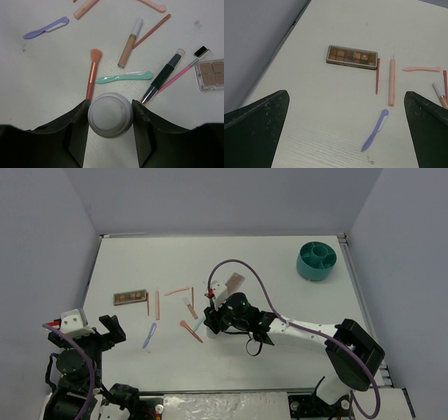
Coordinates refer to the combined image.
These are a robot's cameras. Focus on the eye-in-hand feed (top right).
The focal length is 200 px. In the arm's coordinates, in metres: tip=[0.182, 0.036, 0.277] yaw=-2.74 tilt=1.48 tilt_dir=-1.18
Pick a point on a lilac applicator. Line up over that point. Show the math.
Lilac applicator: at (376, 130)
Spot straight below the gripper: (335, 161)
Error right in the image ≈ 0.083 m
Error up in the image ≈ 0.063 m
Image right, in the arm's axes = (cos(yaw), sin(yaw)) = (cos(-2.74), sin(-2.74)) = (-0.920, -0.391)
Image up, in the arm's axes = (-sin(yaw), cos(yaw)) = (0.391, -0.920)
Move = error right × image right + error up × image up = 0.083 × (-0.920, -0.391) + 0.063 × (0.391, -0.920) = (-0.052, -0.090) m
Goal = tip + move = (0.182, 0.036) + (-0.052, -0.090) = (0.130, -0.054) m
Distance to move = √((-0.052)² + (-0.090)²) = 0.104 m
Lined up to begin with (within 0.02 m)? 0.104 ≥ 0.02, so no
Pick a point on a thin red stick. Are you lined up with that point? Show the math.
Thin red stick: at (377, 75)
Spot straight below the gripper: (335, 161)
Error right in the image ≈ 0.093 m
Error up in the image ≈ 0.199 m
Image right, in the arm's axes = (cos(yaw), sin(yaw)) = (cos(-2.74), sin(-2.74)) = (-0.920, -0.391)
Image up, in the arm's axes = (-sin(yaw), cos(yaw)) = (0.391, -0.920)
Move = error right × image right + error up × image up = 0.093 × (-0.920, -0.391) + 0.199 × (0.391, -0.920) = (-0.008, -0.219) m
Goal = tip + move = (0.182, 0.036) + (-0.008, -0.219) = (0.174, -0.183) m
Distance to move = √((-0.008)² + (-0.219)²) = 0.219 m
Lined up (within 0.02 m)? 0.219 ≥ 0.02, so no
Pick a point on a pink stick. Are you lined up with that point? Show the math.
Pink stick: at (391, 81)
Spot straight below the gripper: (335, 161)
Error right in the image ≈ 0.127 m
Error up in the image ≈ 0.184 m
Image right, in the arm's axes = (cos(yaw), sin(yaw)) = (cos(-2.74), sin(-2.74)) = (-0.920, -0.391)
Image up, in the arm's axes = (-sin(yaw), cos(yaw)) = (0.391, -0.920)
Move = error right × image right + error up × image up = 0.127 × (-0.920, -0.391) + 0.184 × (0.391, -0.920) = (-0.045, -0.219) m
Goal = tip + move = (0.182, 0.036) + (-0.045, -0.219) = (0.137, -0.183) m
Distance to move = √((-0.045)² + (-0.219)²) = 0.224 m
Lined up (within 0.02 m)? 0.224 ≥ 0.02, so no
